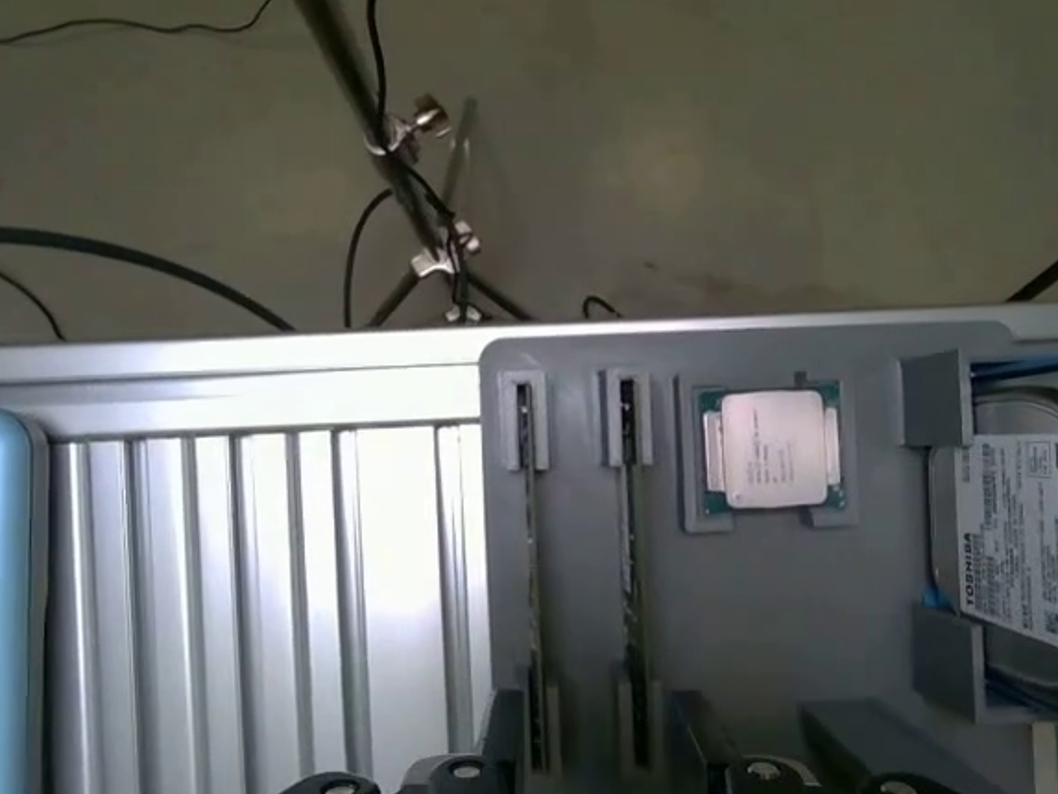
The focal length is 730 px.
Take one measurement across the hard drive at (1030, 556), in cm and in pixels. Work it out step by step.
Physical size ≈ 10.3 cm
Endpoints: (1030, 377), (1030, 704)
Apparent size = 704 − 377 = 327 px
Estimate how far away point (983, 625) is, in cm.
24.3
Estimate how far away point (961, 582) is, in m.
0.253
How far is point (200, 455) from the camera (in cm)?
28.0
